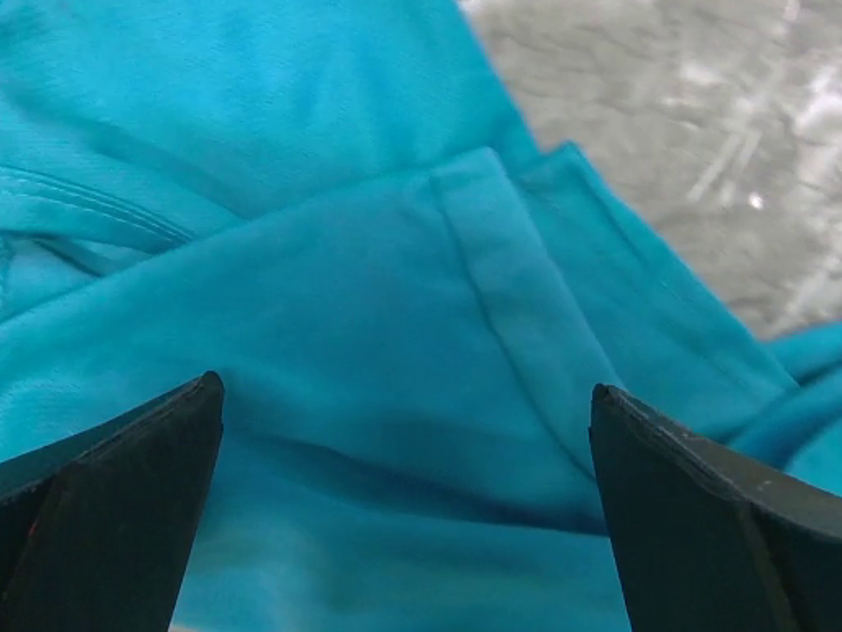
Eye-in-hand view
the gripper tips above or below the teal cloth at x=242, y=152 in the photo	below
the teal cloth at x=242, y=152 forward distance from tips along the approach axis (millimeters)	53
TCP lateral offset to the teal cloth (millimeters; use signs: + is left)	42
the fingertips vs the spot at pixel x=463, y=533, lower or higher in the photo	higher
